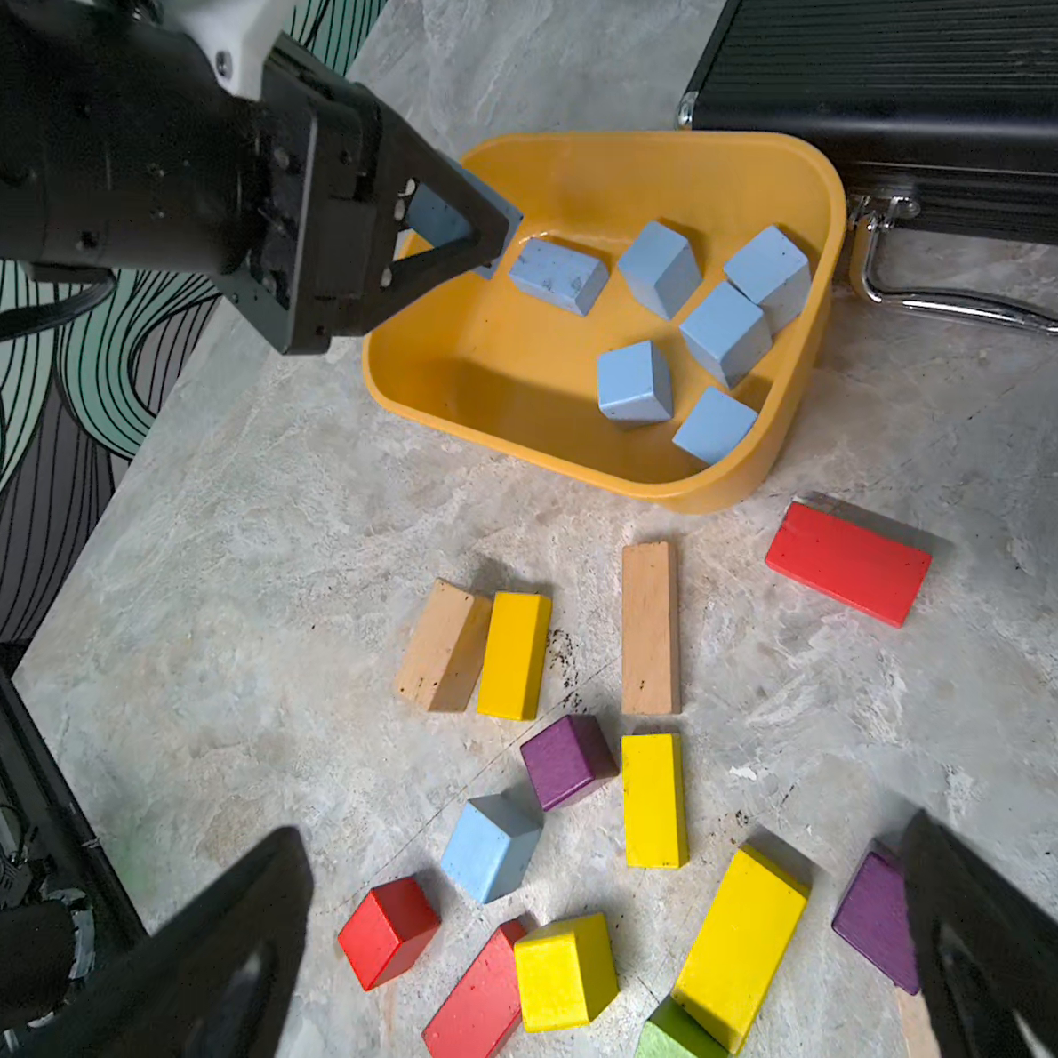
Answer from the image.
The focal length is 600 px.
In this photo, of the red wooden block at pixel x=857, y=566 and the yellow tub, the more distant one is the yellow tub.
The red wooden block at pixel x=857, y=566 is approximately 3cm in width.
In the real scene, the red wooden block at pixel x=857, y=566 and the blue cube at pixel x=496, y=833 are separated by 19cm, point to point.
